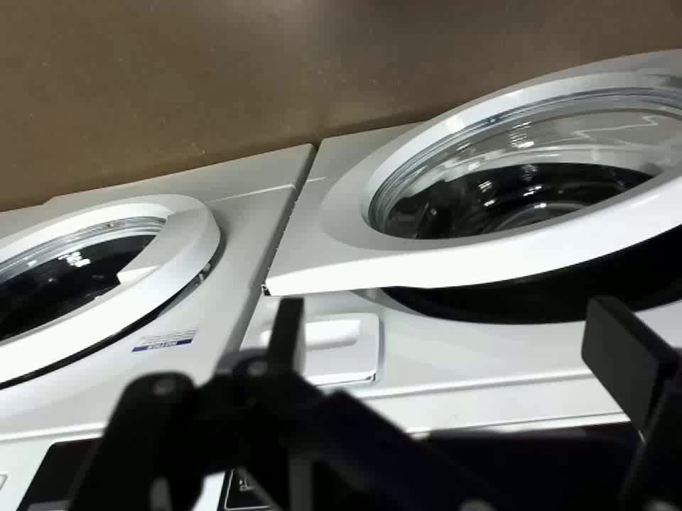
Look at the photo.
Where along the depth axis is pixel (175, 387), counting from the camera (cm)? 10.7
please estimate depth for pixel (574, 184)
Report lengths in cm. 72.1
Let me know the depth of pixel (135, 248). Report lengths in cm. 90.2
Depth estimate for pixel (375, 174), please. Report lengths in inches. 28.6
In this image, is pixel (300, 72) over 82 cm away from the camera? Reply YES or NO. YES.
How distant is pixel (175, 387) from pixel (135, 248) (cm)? 85.8
